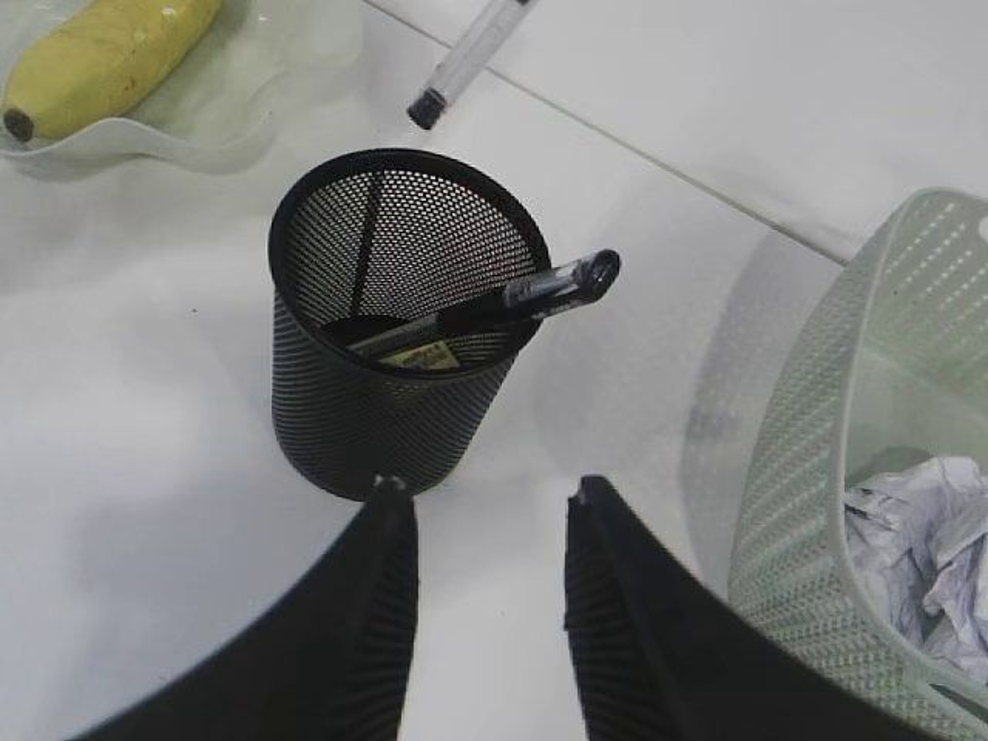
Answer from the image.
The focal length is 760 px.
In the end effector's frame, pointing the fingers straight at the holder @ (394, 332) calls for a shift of 0.031 metres to the left and 0.032 metres down.
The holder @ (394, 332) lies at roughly 0.260 metres from the camera.
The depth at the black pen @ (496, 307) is 0.219 metres.
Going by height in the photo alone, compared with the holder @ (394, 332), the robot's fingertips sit lower.
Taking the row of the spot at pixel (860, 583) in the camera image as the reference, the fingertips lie above it.
